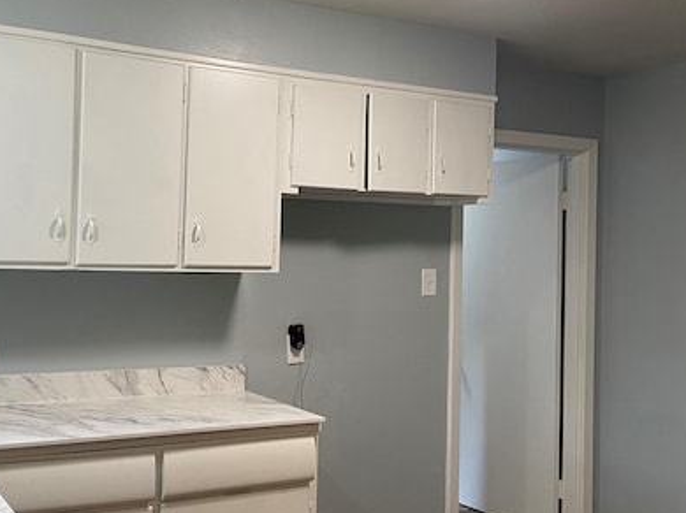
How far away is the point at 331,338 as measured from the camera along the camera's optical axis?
3.67 meters

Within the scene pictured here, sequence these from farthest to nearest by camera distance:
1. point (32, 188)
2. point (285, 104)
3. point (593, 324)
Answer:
1. point (593, 324)
2. point (285, 104)
3. point (32, 188)

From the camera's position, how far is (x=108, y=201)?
279 cm

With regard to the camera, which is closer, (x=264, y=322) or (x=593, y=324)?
(x=264, y=322)

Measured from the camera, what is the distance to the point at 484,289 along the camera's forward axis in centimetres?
507

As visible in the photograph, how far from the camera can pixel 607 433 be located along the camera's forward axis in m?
4.60

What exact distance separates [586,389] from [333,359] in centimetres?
159

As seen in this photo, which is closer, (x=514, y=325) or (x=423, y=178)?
(x=423, y=178)

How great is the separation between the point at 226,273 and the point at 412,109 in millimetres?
998

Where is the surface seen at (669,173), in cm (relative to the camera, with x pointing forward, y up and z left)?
(435, 41, -159)

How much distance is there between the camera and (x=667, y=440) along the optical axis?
430cm

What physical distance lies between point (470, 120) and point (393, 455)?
1503 millimetres

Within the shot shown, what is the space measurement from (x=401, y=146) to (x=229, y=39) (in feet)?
2.66

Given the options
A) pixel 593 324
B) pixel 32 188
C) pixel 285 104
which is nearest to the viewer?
pixel 32 188

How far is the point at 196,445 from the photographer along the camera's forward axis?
2.72 metres

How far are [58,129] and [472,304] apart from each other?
305 cm

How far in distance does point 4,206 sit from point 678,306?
10.4 feet

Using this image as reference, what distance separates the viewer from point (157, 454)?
2641 mm

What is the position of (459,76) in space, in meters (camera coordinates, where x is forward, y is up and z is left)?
(3.69, 0.77, -0.49)

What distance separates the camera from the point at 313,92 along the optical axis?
324 cm

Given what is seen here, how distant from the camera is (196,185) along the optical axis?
2.96 meters

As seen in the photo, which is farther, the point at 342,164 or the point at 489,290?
the point at 489,290

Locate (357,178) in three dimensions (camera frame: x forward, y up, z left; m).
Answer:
(3.34, 0.31, -0.06)
